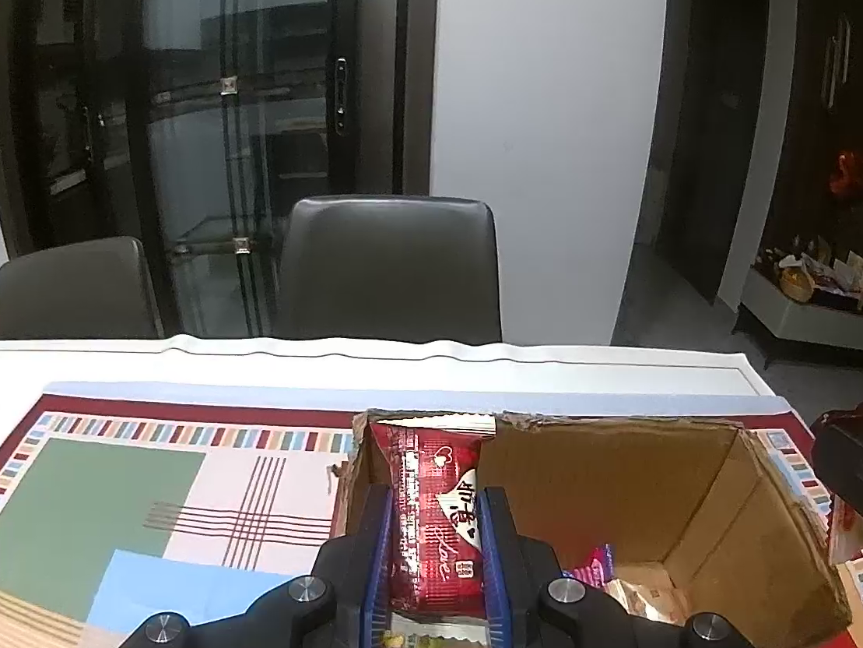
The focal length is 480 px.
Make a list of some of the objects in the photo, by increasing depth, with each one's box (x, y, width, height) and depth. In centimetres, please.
- purple candy wrapper: [563, 544, 52, 44]; 29.1 cm
- black chair: [275, 195, 227, 149]; 79.9 cm

